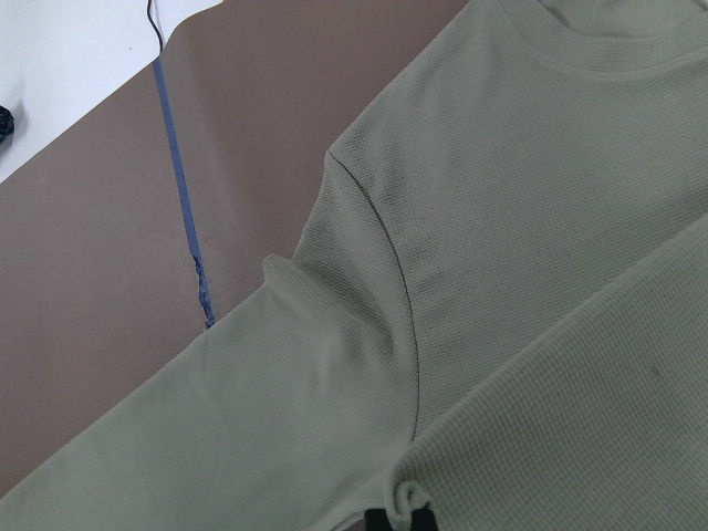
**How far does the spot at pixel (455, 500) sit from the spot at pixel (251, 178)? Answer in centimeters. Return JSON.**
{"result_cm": 29.5}

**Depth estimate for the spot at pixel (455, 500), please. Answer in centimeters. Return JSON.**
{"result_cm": 16.5}

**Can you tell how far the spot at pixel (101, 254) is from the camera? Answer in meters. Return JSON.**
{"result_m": 0.474}

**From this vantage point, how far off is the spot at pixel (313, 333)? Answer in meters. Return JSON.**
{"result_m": 0.351}

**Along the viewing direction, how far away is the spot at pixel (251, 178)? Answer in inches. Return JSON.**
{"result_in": 15.6}

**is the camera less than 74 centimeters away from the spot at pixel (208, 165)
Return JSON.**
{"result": true}

